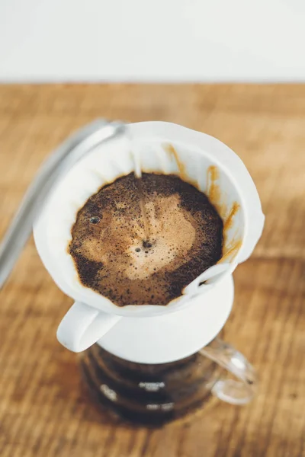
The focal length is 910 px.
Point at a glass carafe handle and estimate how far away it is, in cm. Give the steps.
Pixel: (235, 368)
Edges: (215, 338), (246, 402)
Apparent size = √((246 - 215)² + (402 - 338)²) = 71 px
Physical size ≈ 4.4 cm
Distance = focal length × physical size / apparent size = 910 × 4.4 / 71 = 56.4 cm
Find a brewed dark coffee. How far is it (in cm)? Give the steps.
Pixel: (136, 255)
Edges: (74, 260), (220, 218)
Apparent size = √((220 - 74)² + (260 - 218)²) = 152 px
Physical size ≈ 8.8 cm
Distance = focal length × physical size / apparent size = 910 × 8.8 / 152 = 52.7 cm
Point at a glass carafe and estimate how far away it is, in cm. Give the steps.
Pixel: (166, 384)
Edges: (88, 387), (255, 378)
Apparent size = √((255 - 88)² + (387 - 378)²) = 167 px
Physical size ≈ 10.6 cm
Distance = focal length × physical size / apparent size = 910 × 10.6 / 167 = 57.8 cm
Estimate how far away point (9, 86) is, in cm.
72.9
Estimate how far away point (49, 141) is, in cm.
69.9
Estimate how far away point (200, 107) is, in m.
0.702
